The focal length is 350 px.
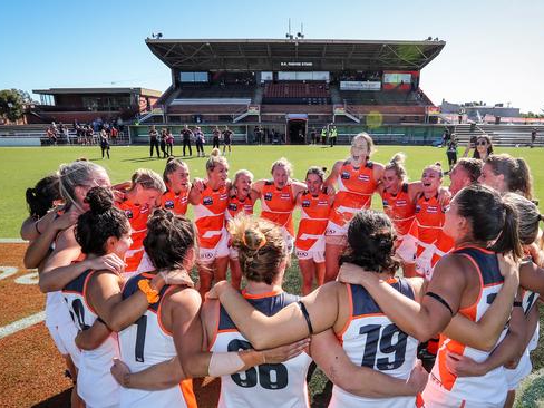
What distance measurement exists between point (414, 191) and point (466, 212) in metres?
3.11

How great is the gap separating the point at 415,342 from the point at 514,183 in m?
2.29

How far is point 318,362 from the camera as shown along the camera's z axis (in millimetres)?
1998

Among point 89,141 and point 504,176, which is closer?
point 504,176

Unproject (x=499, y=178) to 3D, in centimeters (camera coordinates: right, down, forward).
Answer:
(231, -26, 337)

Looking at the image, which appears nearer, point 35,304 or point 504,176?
point 504,176

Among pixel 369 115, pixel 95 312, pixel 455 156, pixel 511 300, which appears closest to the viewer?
pixel 511 300

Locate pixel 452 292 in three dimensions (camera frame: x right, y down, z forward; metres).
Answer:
(1.01, 0.49, 1.87)

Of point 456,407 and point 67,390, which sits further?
point 67,390

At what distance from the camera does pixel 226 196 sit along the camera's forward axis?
212 inches

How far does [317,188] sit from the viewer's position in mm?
5249

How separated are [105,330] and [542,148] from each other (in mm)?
40550

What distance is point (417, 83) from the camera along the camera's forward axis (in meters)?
51.4

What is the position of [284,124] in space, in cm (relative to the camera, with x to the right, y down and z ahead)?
(156, -913, 3977)

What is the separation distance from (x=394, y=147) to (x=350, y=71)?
2526cm

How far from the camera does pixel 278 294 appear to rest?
78.8 inches

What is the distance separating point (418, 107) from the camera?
45.7 metres

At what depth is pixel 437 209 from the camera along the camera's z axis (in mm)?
4653

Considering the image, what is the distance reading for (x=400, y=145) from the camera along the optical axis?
115ft

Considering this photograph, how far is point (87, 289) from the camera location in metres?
2.31

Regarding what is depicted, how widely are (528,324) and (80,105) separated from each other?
65.9 m

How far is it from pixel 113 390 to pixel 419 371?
2106 mm

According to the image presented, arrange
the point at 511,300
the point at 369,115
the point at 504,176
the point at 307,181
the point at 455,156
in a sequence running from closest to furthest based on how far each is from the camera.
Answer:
1. the point at 511,300
2. the point at 504,176
3. the point at 307,181
4. the point at 455,156
5. the point at 369,115
